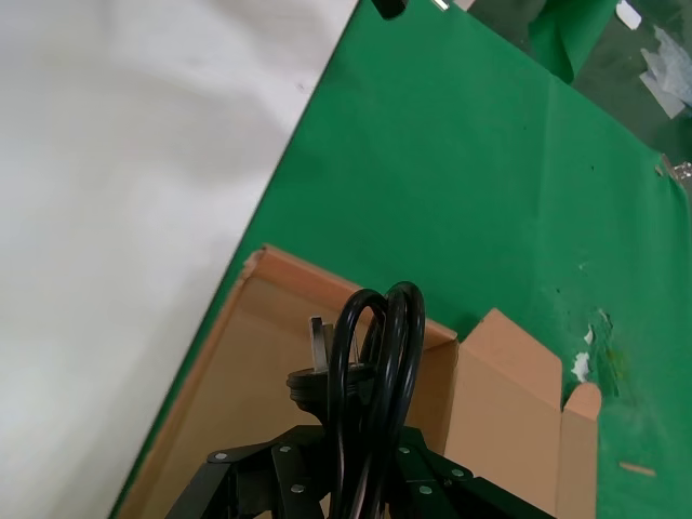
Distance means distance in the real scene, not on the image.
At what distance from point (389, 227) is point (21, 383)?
1.024ft

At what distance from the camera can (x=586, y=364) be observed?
1.543 ft

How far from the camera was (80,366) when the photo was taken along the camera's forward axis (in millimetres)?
275

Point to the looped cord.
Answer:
[368, 378]

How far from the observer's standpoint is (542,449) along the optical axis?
0.396 m

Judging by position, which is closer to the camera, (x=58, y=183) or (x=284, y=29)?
(x=58, y=183)

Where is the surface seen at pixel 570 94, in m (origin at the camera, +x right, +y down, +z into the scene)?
(0.340, -0.257, 0.643)

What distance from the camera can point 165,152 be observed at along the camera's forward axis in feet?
1.133

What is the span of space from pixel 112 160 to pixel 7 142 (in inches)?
2.63

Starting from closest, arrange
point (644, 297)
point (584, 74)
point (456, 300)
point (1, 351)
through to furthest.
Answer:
point (1, 351) < point (456, 300) < point (644, 297) < point (584, 74)

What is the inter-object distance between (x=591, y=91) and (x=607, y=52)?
0.444 meters

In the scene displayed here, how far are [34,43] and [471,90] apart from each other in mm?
462

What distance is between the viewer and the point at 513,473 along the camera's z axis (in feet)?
1.178

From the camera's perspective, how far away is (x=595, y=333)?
492 millimetres

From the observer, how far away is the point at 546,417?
0.410 m

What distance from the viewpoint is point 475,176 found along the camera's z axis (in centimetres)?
49.6

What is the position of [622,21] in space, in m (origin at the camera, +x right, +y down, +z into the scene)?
(1.760, -1.551, 2.691)

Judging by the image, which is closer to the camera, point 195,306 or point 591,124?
point 195,306
